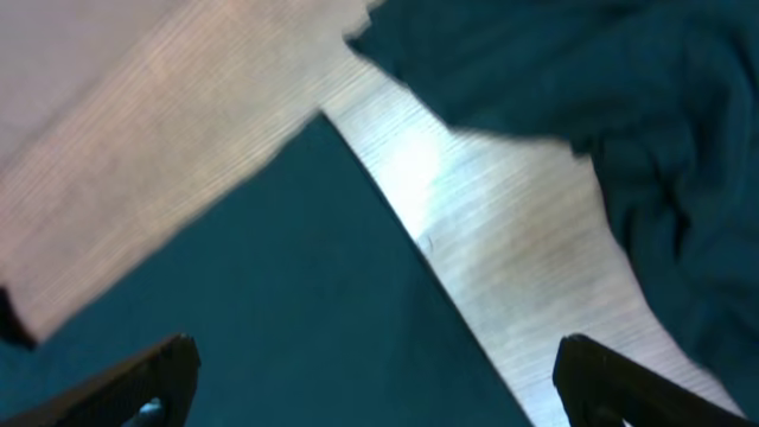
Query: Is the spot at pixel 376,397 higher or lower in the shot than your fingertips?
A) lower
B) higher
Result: A
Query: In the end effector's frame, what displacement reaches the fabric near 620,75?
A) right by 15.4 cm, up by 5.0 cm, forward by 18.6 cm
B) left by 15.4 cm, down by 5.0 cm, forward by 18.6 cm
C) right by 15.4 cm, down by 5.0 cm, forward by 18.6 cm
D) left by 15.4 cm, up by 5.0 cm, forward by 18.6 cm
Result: A
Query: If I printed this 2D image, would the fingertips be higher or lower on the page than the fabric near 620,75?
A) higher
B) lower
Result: B
